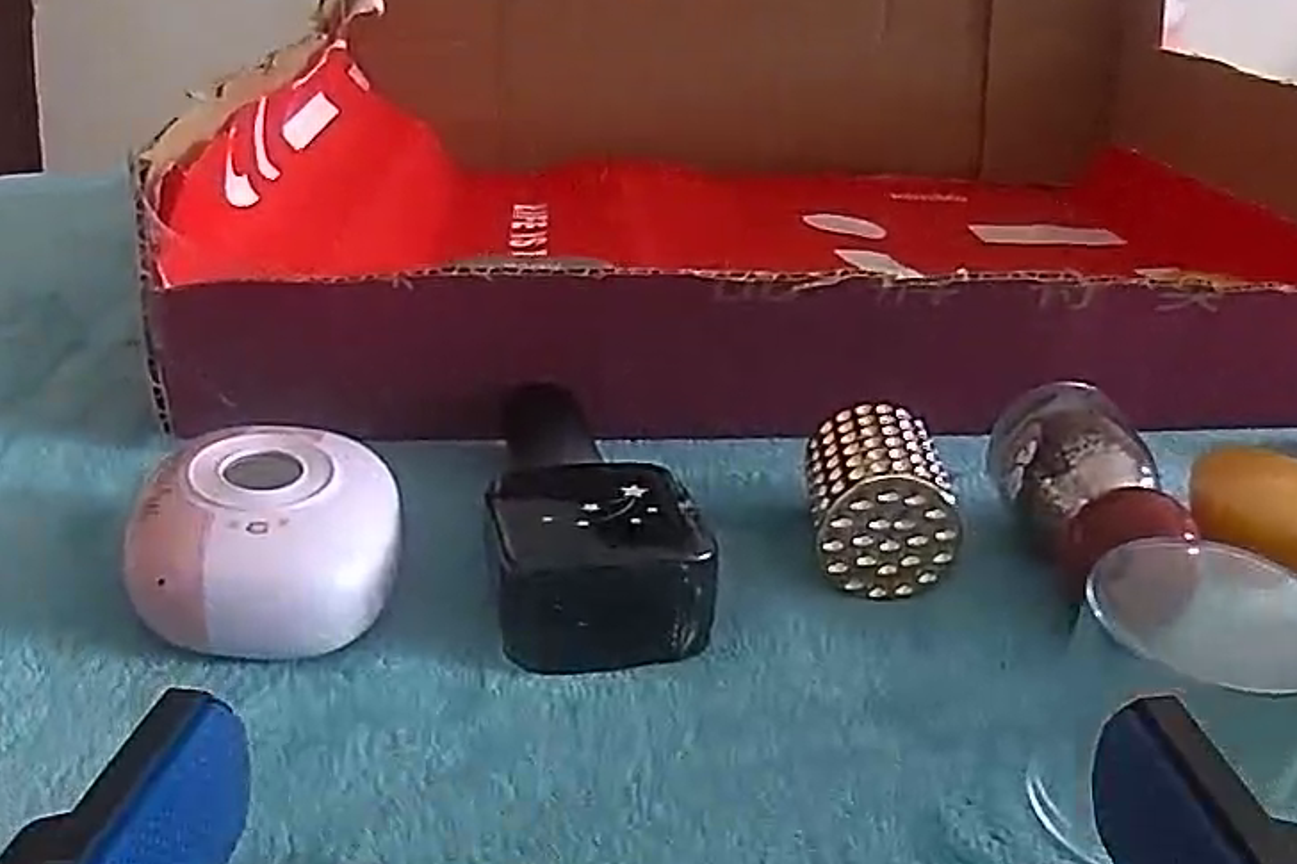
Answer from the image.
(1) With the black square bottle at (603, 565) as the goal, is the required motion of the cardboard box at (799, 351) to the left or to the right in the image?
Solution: Left
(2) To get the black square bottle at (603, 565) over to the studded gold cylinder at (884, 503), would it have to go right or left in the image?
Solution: Right
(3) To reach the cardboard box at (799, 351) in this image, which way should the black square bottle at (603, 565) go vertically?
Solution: Up
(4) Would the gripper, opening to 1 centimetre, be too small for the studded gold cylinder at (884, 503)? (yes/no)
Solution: Yes
